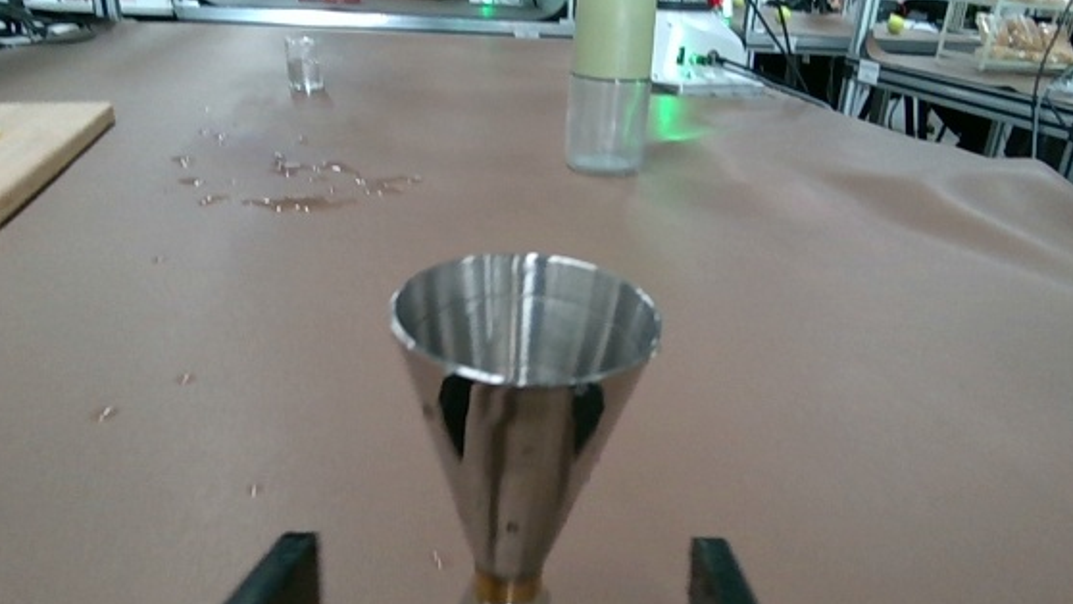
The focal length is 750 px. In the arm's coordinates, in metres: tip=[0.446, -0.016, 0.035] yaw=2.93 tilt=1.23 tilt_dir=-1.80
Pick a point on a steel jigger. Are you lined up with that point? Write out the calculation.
Steel jigger: pixel (522, 443)
Spot straight below the gripper: (506, 558)
Error right in the image: about 0.004 m
Error up in the image: about -0.031 m, after correcting for the viewing angle (in raw pixels, the point is above the landing spot)
Image right, in the arm's axes = (cos(yaw), sin(yaw)) = (cos(2.93), sin(2.93)) = (-0.978, 0.210)
Image up, in the arm's axes = (-sin(yaw), cos(yaw)) = (-0.210, -0.978)
Move = error right * image right + error up * image up = 0.004 * (-0.978, 0.210) + (-0.031) * (-0.210, -0.978) = (0.003, 0.031) m
Target = tip + move = (0.446, -0.016) + (0.003, 0.031) = (0.449, 0.015) m
Length of the move = sqrt(0.003^2 + 0.031^2) = 0.031 m
Lined up (within 0.02 m)? 0.031 >= 0.02, so no
